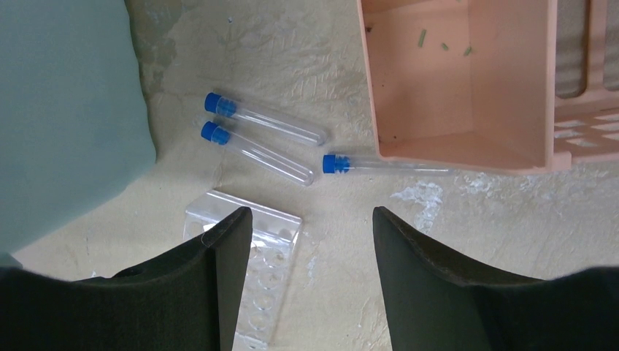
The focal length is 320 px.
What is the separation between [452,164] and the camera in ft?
0.459

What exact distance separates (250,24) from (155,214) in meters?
0.165

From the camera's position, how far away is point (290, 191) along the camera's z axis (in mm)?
232

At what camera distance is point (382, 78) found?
196 millimetres

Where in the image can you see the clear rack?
(271, 235)

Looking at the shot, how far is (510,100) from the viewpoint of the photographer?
0.138 m

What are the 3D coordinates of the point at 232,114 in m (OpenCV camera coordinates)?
(-0.057, -0.045, 0.217)

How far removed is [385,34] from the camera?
0.619 feet

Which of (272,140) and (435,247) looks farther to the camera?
(272,140)

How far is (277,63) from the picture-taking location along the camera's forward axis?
0.207 meters

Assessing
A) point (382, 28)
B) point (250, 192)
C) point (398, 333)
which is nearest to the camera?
point (398, 333)

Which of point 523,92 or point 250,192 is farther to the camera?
point 250,192

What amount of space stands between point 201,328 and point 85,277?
0.284 meters

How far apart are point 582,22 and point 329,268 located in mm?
218

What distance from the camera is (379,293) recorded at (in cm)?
24.5

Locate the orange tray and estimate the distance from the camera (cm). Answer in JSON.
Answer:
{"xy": [453, 88], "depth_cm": 19.2}

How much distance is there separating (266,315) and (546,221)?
222mm

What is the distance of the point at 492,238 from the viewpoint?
217mm

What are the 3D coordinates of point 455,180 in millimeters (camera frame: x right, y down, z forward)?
(93, 0, 210)
